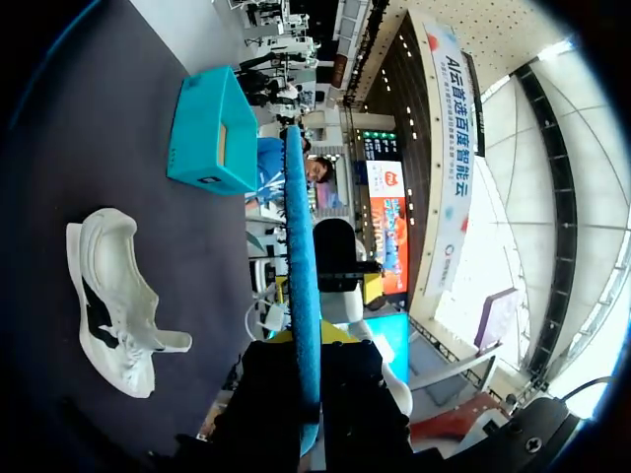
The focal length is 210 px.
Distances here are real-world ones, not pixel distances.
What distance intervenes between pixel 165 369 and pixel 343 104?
840.0 cm

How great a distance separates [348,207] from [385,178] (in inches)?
61.98

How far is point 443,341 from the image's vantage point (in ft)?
13.598

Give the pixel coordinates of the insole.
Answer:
[301,267]

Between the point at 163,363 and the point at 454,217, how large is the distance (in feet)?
21.454

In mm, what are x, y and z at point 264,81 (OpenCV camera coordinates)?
(-365, -1202, 1191)

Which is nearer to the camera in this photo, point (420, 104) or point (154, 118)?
point (154, 118)

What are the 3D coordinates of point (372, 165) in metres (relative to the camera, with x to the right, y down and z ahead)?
(1.900, -2.482, 6.255)

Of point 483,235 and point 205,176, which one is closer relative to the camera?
point 205,176

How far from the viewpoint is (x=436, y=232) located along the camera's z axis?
5.214 meters

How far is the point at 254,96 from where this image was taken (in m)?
1.194

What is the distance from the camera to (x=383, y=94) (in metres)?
6.203

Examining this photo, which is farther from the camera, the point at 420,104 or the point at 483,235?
the point at 420,104

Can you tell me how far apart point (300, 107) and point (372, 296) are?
7627 millimetres

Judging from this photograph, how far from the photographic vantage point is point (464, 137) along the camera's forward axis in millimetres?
4369

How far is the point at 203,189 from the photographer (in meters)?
0.575

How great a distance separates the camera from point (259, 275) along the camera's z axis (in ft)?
10.436

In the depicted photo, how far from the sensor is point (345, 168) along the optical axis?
6.493 metres
